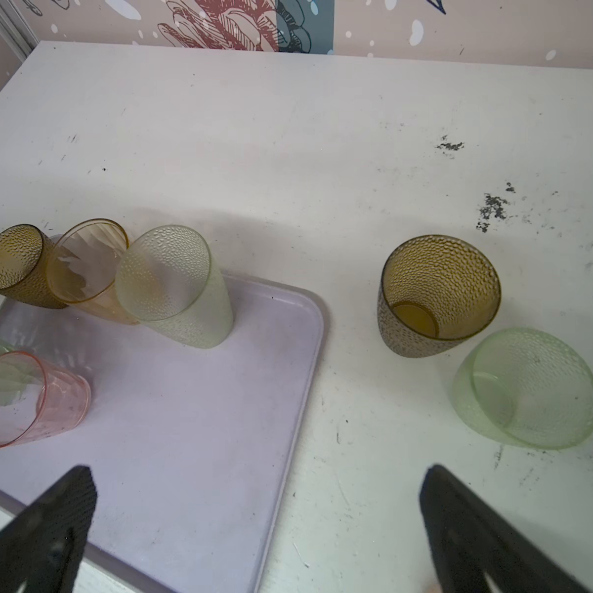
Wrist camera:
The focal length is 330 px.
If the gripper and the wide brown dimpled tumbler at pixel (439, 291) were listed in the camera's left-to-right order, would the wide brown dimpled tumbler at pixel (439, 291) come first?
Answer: no
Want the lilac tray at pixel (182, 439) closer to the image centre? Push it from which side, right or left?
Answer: left
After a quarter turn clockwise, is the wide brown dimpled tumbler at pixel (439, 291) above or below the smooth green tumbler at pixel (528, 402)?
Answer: above
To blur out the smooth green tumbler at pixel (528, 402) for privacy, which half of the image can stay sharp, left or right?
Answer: left
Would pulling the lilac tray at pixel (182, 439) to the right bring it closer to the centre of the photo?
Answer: yes
